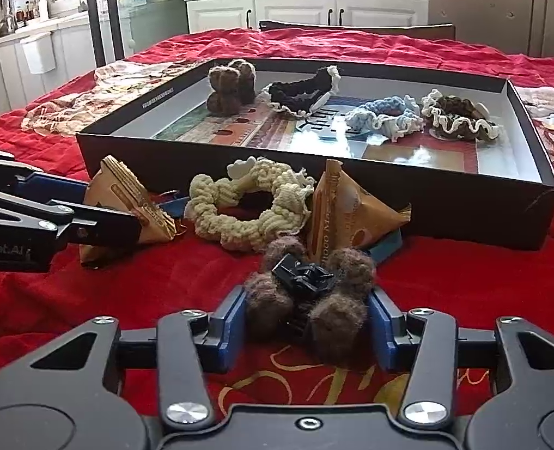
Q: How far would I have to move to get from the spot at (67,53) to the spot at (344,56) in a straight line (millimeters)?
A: 2543 mm
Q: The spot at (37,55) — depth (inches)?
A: 93.9 in
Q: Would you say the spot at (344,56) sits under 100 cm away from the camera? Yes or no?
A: Yes
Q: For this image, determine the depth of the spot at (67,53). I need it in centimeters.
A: 234.9 cm
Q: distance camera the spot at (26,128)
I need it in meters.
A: 0.422 m
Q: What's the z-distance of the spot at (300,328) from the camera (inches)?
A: 5.3 in
